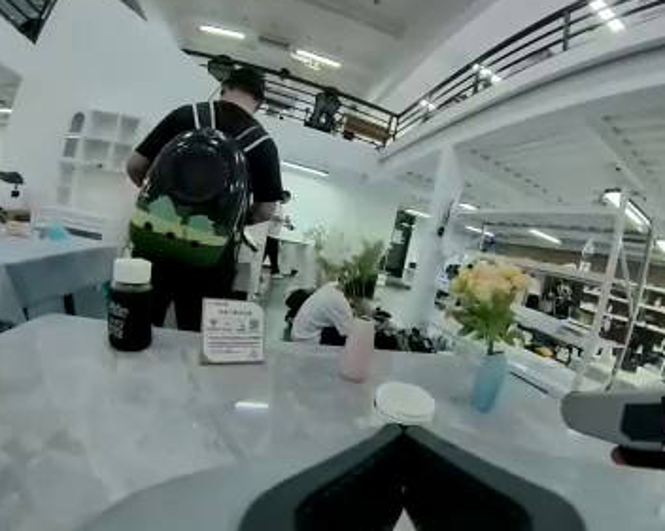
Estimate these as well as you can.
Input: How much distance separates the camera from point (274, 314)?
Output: around 3.15 m
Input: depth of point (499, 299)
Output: around 0.44 m
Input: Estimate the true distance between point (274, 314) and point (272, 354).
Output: around 2.62 m
